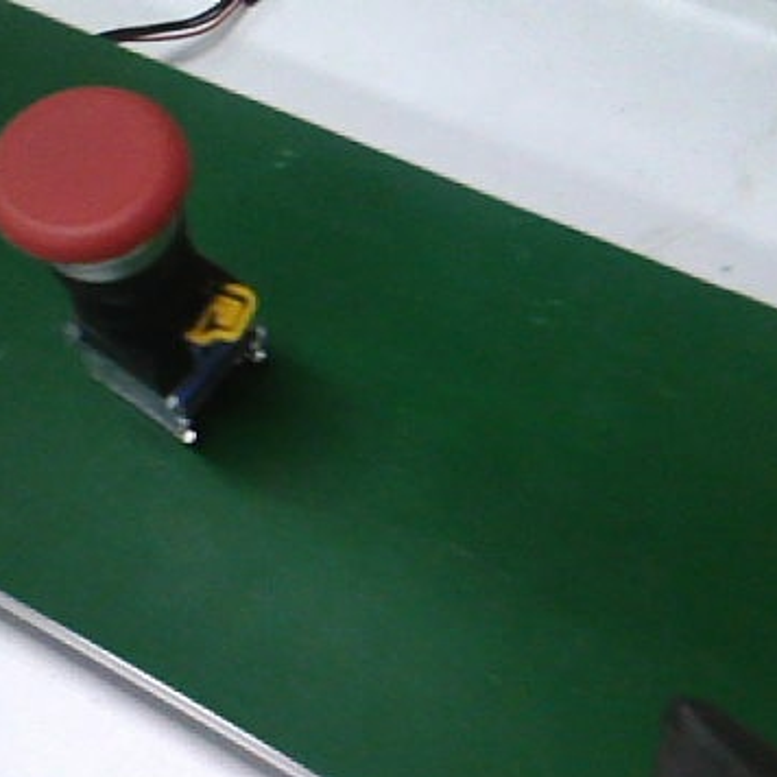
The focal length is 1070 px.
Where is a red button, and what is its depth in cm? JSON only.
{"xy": [88, 173], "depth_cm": 17.6}
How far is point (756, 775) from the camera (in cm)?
9.4
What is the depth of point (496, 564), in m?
0.235
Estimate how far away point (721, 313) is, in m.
0.254
